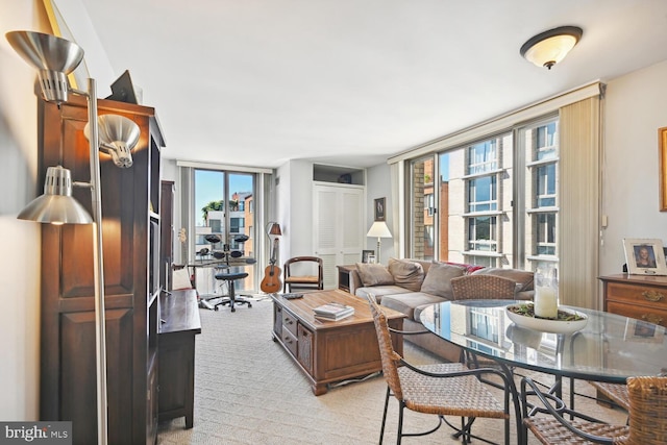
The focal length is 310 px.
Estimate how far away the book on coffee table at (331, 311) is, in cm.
264.1
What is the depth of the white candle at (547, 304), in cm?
156.8
